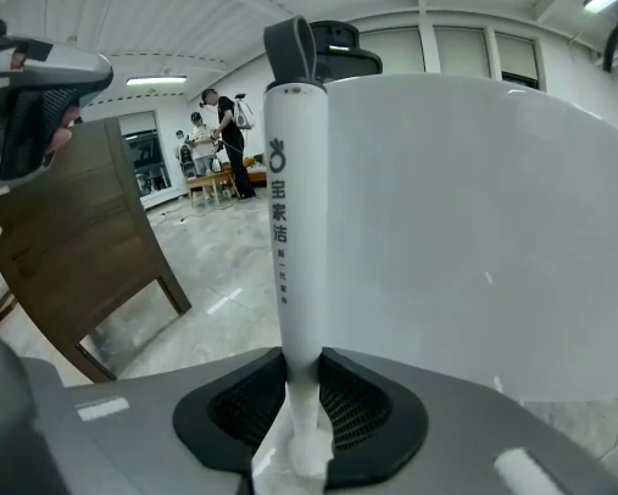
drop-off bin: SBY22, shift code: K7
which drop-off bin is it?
SBY22

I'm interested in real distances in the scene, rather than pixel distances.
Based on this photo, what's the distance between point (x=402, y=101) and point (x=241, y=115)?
About 2.42 metres.

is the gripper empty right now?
No, its jaws are closed around a white handle.

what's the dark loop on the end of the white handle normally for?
It's normally used to hang the tool up on a hook.

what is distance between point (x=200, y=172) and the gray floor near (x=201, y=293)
About 2.75 metres.

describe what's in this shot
A gripper with black ribbed fingers holds a white handle with Chinese lettering and a dark hanging loop, next to a big white curved surface, with people standing around a small wooden table in the bright room behind.

